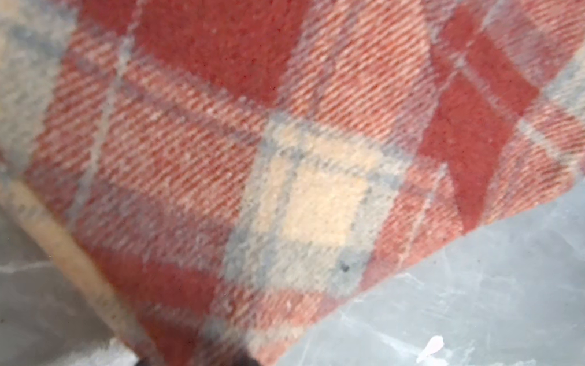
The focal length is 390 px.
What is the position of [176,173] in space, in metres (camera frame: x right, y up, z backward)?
(-0.025, 0.002, -0.079)

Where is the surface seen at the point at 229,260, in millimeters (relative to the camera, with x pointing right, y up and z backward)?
(-15, -17, -90)

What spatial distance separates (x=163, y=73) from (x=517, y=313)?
0.190m

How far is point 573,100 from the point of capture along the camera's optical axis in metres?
0.143

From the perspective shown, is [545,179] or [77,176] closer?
[77,176]

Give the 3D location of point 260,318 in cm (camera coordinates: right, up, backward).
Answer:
(-0.9, -3.0, -9.7)

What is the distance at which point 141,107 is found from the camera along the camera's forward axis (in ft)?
0.240

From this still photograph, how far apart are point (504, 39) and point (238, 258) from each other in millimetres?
90

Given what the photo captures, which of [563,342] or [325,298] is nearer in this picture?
[325,298]

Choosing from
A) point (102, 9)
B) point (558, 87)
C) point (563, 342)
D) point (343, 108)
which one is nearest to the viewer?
point (102, 9)

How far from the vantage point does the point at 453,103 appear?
115mm

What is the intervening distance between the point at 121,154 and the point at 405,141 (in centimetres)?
7.2

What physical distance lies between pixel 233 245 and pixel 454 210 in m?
0.069

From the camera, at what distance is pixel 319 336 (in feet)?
0.471

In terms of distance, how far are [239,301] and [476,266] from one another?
0.119m

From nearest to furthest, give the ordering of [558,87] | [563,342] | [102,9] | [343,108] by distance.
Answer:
[102,9], [343,108], [558,87], [563,342]

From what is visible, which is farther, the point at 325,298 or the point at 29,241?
the point at 325,298

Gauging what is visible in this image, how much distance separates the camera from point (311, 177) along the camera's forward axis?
3.82 inches

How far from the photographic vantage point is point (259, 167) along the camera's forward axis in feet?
0.292

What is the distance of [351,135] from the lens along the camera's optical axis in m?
0.100

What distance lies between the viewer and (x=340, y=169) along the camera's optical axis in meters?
0.101

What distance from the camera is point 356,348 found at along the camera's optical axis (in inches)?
6.08

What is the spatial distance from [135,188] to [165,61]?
0.025 metres
